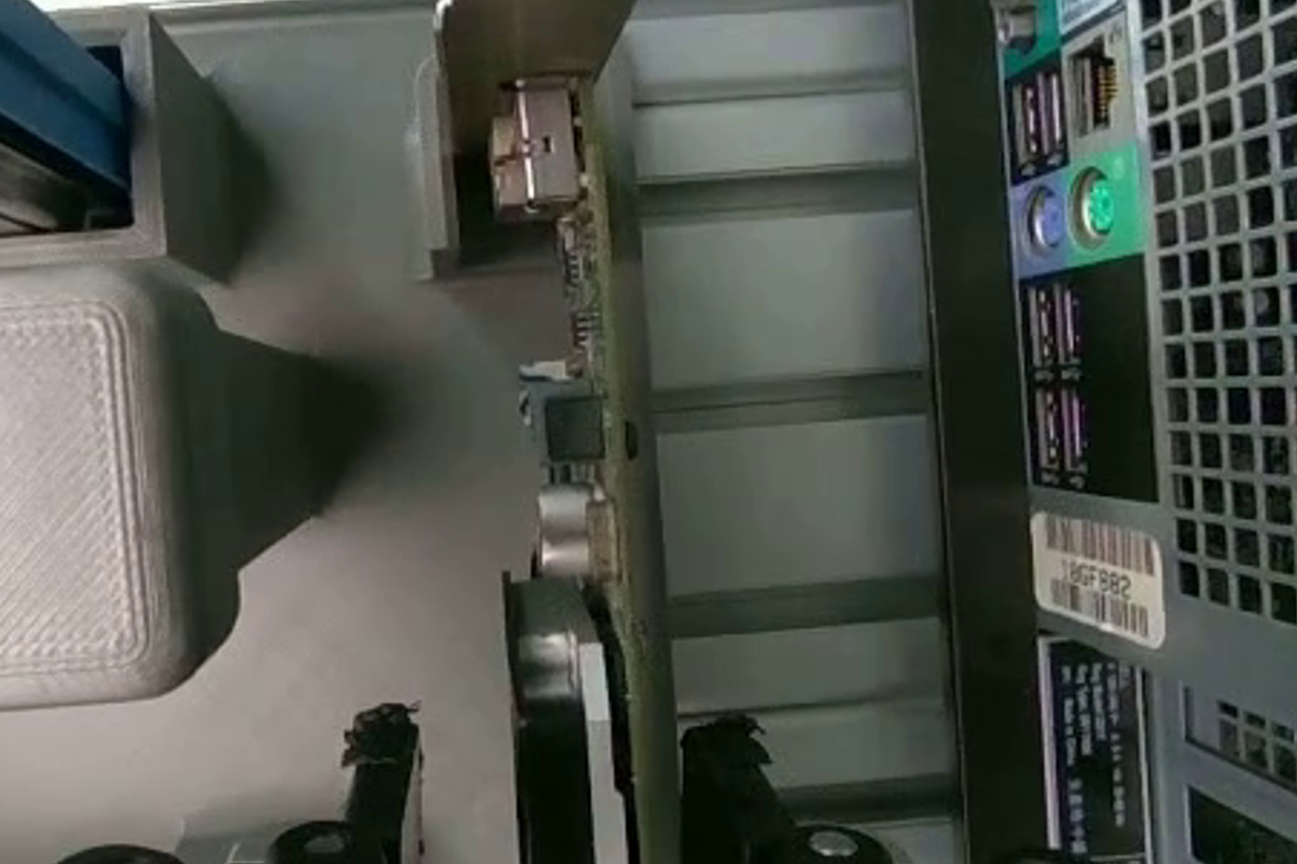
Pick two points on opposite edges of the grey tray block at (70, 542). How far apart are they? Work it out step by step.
Physical size ≈ 2.8 cm
Edge pixels: (46, 269), (85, 704)
Size in pixels = √((85 - 46)² + (704 - 269)²) = 437 px
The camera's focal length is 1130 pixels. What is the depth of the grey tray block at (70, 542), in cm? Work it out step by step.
Depth = focal length × physical size / size in pixels = 1130 × 2.8 / 437 = 7.2 cm
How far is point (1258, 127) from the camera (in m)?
0.138
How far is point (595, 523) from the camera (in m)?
0.136
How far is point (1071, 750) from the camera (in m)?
0.202
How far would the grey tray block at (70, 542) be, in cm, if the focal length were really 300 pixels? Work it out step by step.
Depth = focal length × physical size / size in pixels = 300 × 2.8 / 437 = 1.9 cm
